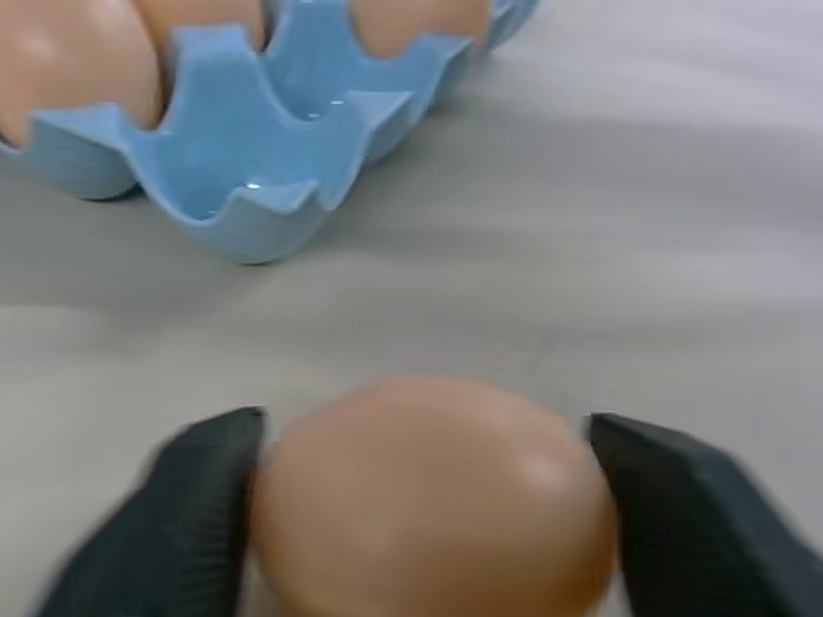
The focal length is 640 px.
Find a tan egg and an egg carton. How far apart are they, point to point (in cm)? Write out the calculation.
Tan egg: at (435, 523), depth ≈ 7.6 cm
Egg carton: at (265, 138), depth ≈ 14.8 cm
Offset in the image plane ≈ 8.2 cm
Depth offset = 14.8 - 7.6 = 7.2 cm
Total distance = √(offset in the image plane² + depth offset²) = √(8.2² + 7.2²) = 10.9 cm
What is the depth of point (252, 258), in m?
0.143
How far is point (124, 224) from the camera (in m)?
0.151
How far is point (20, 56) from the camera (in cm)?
13.3
